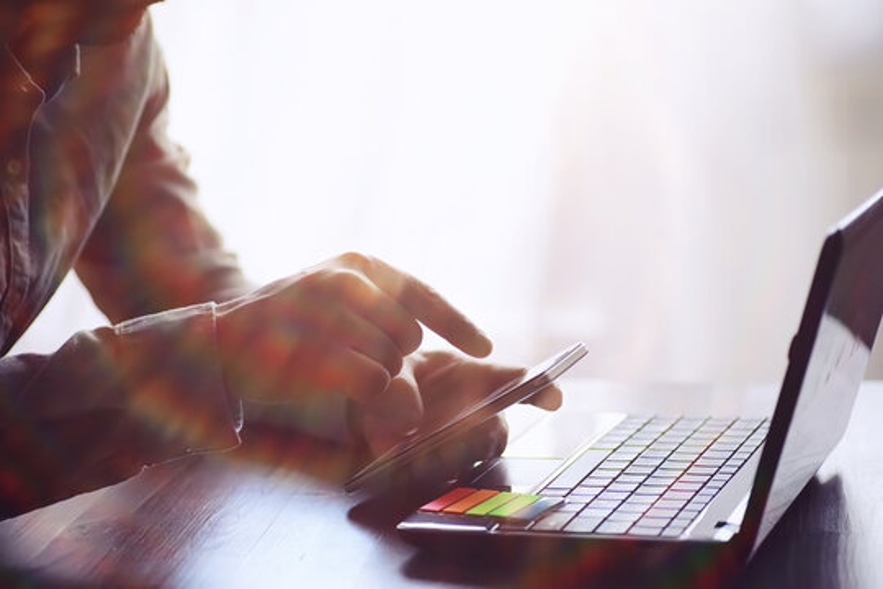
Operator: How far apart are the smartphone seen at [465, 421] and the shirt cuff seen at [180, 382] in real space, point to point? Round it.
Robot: 17 cm
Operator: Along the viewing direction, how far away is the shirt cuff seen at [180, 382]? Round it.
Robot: 104 cm
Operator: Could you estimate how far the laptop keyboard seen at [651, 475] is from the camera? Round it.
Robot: 97 cm
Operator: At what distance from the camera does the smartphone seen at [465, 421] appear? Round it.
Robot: 100 cm
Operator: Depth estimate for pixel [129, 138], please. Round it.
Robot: 141 cm
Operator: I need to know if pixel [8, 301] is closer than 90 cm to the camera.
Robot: no
